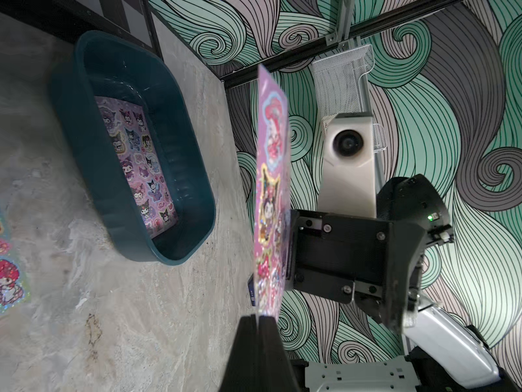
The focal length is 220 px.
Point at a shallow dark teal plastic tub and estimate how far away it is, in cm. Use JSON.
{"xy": [111, 68], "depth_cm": 27.6}
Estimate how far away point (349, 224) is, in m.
0.184
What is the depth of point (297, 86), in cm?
72.0
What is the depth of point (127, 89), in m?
0.315
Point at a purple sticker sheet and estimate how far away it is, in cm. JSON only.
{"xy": [122, 115], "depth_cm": 30.2}
